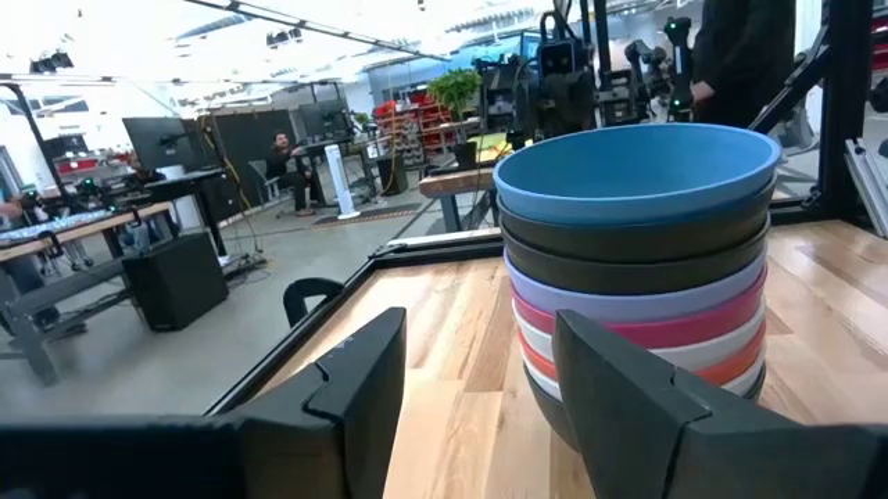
To point right at the blue bowl at (636, 169), I need to shift 12.2cm right and 0.3cm up.
The fingertips would draw level with the blue bowl at (636, 169) after a forward move of 22.1cm.
